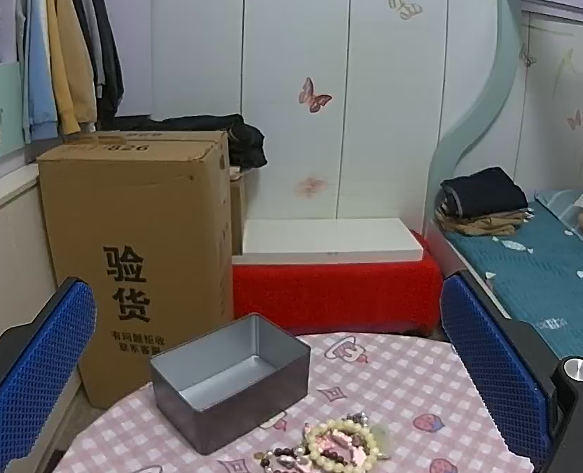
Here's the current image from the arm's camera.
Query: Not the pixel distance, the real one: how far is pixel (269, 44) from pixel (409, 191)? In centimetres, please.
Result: 81.6 centimetres
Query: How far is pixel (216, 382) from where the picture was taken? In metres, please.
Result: About 0.476 metres.
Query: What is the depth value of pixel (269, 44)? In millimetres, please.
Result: It's roughly 1480 millimetres from the lens.
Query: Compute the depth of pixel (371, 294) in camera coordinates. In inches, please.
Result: Approximately 59.1 inches.
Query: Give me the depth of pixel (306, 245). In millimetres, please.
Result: 1536 millimetres.
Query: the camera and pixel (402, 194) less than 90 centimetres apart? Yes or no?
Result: no
